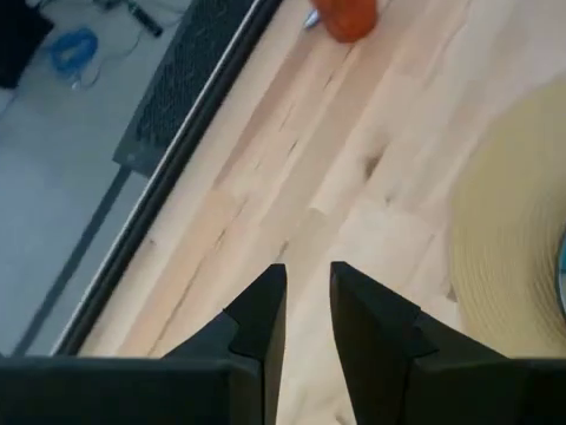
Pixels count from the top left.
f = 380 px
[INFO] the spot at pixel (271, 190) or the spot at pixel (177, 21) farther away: The spot at pixel (177, 21)
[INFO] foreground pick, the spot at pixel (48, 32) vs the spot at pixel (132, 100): The spot at pixel (132, 100)
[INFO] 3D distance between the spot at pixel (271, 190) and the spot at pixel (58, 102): 1.94 m
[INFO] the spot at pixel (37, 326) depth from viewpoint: 1.61 m
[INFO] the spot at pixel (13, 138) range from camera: 2.01 m
